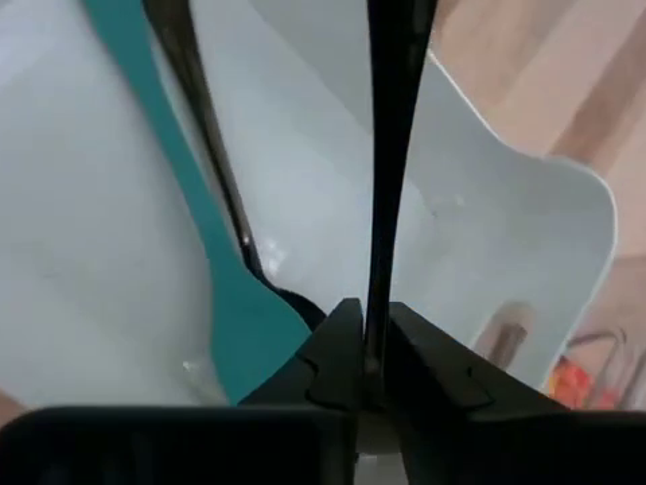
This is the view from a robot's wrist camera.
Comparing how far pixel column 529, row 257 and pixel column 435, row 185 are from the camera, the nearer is pixel column 529, row 257.
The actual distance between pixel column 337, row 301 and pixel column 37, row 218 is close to 4.3 in.
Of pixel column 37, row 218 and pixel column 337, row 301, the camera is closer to pixel column 37, row 218.
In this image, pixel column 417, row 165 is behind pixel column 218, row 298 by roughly 1.2 in.
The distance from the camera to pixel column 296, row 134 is 7.0 in.
